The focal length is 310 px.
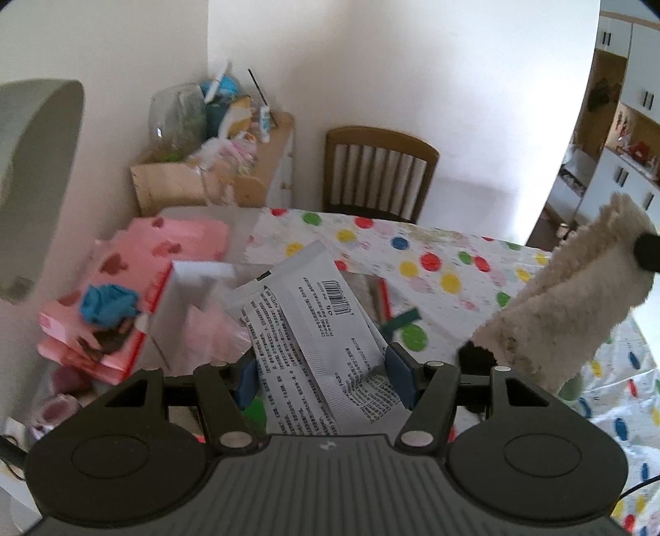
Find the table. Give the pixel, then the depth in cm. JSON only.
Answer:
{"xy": [433, 264], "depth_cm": 58.1}

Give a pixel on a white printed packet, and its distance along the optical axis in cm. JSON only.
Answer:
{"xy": [314, 322], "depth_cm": 14.4}

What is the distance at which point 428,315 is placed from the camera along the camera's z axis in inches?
19.25

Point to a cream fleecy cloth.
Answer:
[578, 297]

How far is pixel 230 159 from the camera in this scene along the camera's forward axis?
630mm

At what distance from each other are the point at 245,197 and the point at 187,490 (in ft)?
2.200

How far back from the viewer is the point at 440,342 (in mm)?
451

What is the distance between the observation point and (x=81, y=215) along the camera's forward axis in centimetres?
46.4

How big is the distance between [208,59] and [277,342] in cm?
122.1

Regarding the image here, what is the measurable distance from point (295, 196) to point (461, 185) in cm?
75.3

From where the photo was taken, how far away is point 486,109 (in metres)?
1.016

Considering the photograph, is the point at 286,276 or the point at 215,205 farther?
the point at 215,205

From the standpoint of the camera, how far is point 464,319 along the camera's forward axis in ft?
1.604

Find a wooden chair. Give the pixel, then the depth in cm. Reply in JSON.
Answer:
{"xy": [378, 173], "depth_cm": 122.8}

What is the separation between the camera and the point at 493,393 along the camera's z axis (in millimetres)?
74

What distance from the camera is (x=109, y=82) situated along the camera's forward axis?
1.433ft

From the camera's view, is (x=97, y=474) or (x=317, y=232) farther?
(x=317, y=232)

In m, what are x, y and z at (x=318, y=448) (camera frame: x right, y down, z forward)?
(-0.002, 0.035, 0.056)

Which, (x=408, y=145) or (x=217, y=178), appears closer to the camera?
(x=217, y=178)

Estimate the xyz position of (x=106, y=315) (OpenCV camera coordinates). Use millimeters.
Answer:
(-331, 60, 375)

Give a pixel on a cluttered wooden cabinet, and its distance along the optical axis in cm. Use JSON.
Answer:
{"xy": [231, 177], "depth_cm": 62.4}

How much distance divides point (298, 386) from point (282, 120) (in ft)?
3.717

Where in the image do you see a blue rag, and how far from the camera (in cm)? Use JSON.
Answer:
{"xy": [107, 305], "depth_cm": 38.7}
